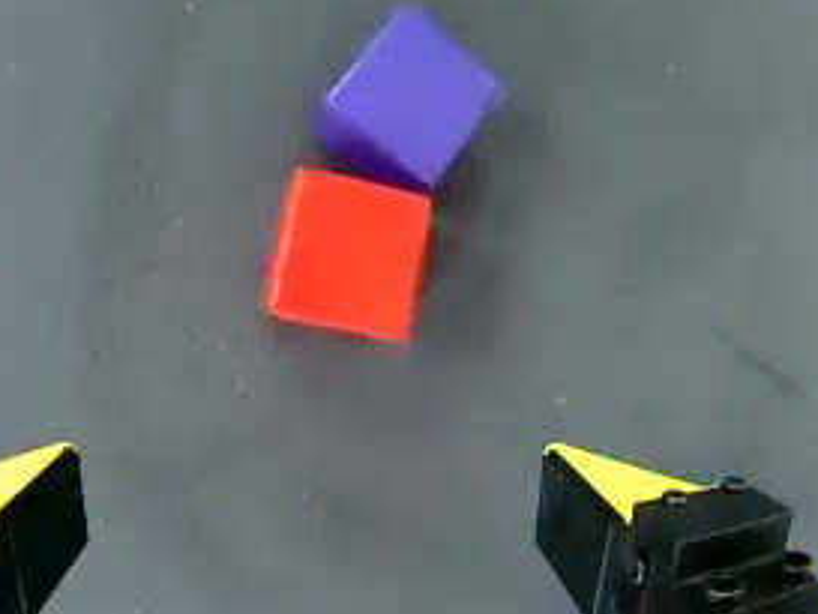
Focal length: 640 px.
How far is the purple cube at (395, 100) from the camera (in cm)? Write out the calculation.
True span ≈ 2.9 cm
Edges: (352, 65), (459, 152)
Span in pixels = √((459 − 352)² + (152 − 65)²) = 138 px
Depth = focal length × true span ÷ span in pixels = 640 × 2.9 ÷ 138 = 13.4 cm
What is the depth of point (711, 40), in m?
0.177
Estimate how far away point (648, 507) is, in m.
0.074
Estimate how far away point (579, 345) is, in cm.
16.1
